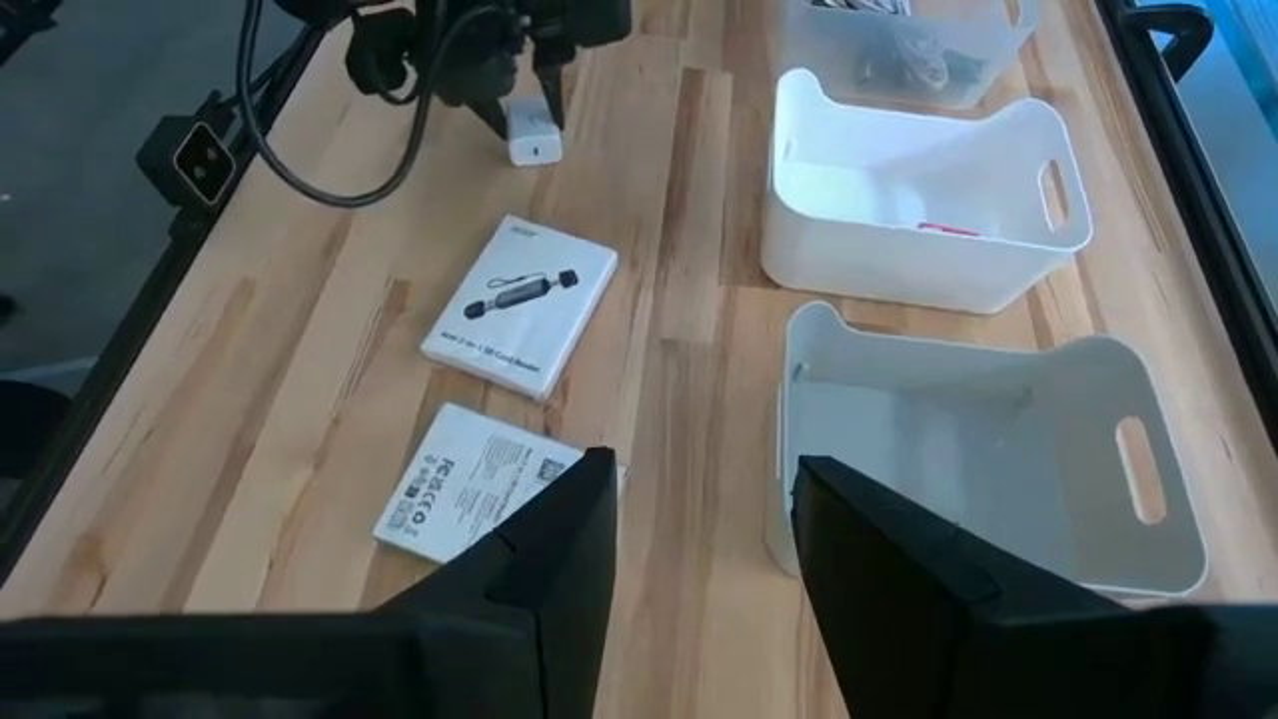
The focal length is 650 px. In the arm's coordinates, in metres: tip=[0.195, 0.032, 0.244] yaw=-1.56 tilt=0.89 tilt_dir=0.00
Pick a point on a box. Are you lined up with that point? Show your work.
Box: at (508, 328)
Where the gripper would land if it went straight down: (662, 652)
Gap right in the picture ~ -0.096 m
Gap up in the picture ~ 0.182 m
Picture right, in the arm's axes = (cos(yaw), sin(yaw)) = (cos(-1.56), sin(-1.56)) = (0.011, -1.000)
Picture up, in the arm's axes = (-sin(yaw), cos(yaw)) = (1.000, 0.011)
Move = gap right * picture right + gap up * picture up = -0.096 * (0.011, -1.000) + 0.182 * (1.000, 0.011) = (0.181, 0.098) m
New position = tip + move = (0.195, 0.032) + (0.181, 0.098) = (0.376, 0.130) m
Distance to move = sqrt(0.181**2 + 0.098**2) = 0.206 m
Lined up (within 0.02 m)? 0.206 >= 0.02, so no
